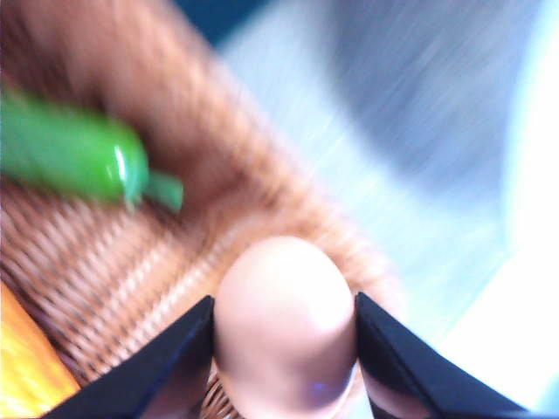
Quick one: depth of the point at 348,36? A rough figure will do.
about 0.24 meters
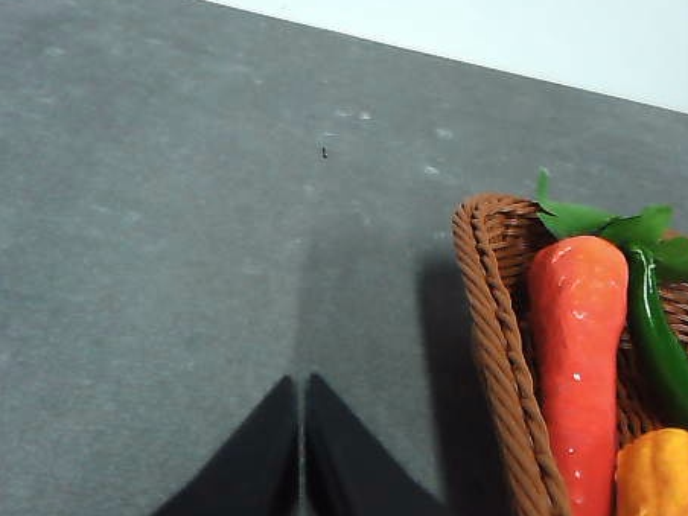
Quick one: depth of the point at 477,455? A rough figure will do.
about 0.29 meters
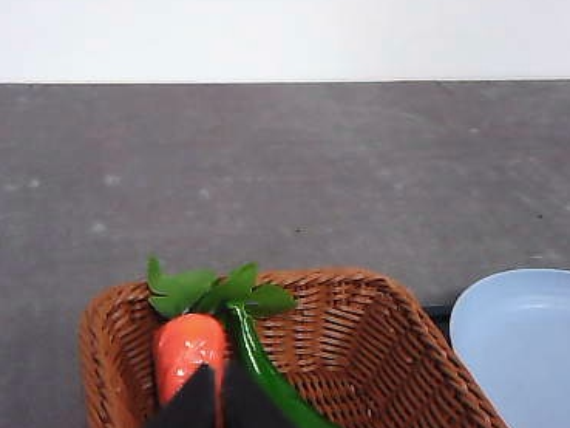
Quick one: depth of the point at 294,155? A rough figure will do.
about 0.69 meters
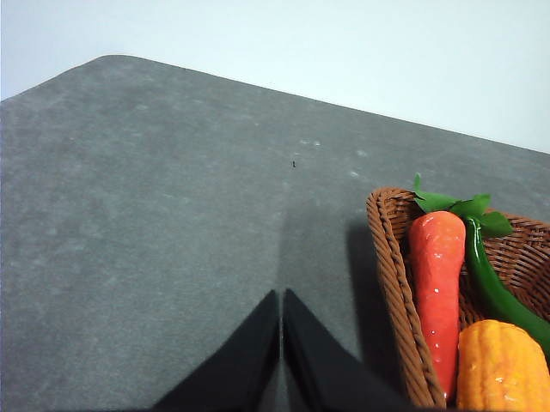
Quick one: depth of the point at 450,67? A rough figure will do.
about 0.69 meters
